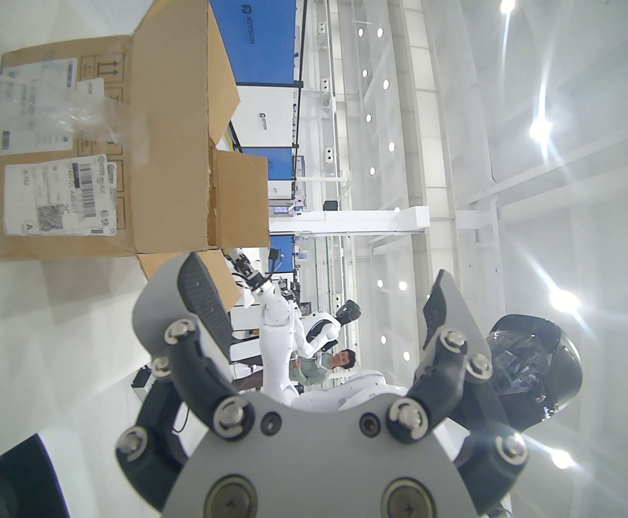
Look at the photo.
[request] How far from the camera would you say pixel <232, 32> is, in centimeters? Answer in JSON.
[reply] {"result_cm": 206.7}
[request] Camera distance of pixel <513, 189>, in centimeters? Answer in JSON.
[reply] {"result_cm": 406.0}
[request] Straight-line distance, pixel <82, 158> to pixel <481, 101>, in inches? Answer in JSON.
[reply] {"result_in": 233.7}
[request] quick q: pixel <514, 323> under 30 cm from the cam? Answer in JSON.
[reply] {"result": false}
